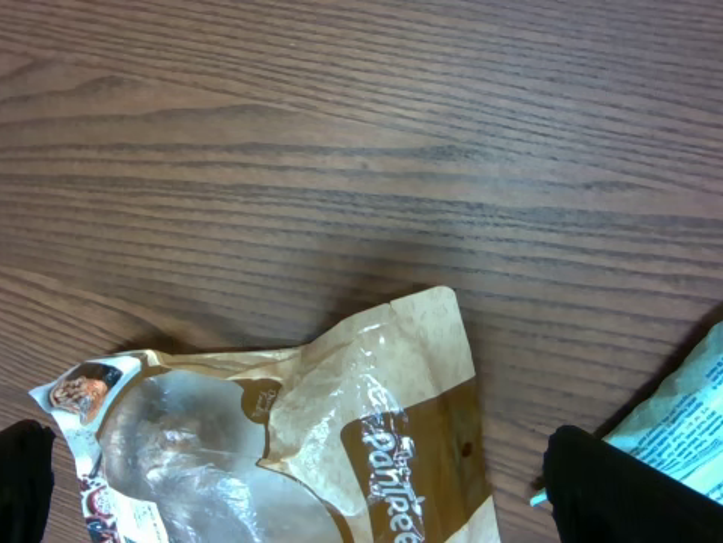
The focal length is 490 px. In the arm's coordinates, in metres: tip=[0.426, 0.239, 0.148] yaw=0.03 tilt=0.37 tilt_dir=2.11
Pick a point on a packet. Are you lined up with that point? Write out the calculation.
Packet: at (305, 444)
Where the gripper would land: (364, 320)
Gap right in the image ≈ -0.024 m
Gap up in the image ≈ -0.055 m
Image right, in the arm's axes = (cos(yaw), sin(yaw)) = (cos(0.03), sin(0.03)) = (1.000, 0.030)
Image up, in the arm's axes = (-sin(yaw), cos(yaw)) = (-0.030, 1.000)
Move = gap right × image right + gap up × image up = -0.024 × (1.000, 0.030) + (-0.055) × (-0.030, 1.000) = (-0.022, -0.056) m
Goal = tip + move = (0.426, 0.239) + (-0.022, -0.056) = (0.404, 0.183) m
Length of the move = √((-0.022)² + (-0.056)²) = 0.060 m
Lined up (within 0.02 m)? 0.060 ≥ 0.02, so no
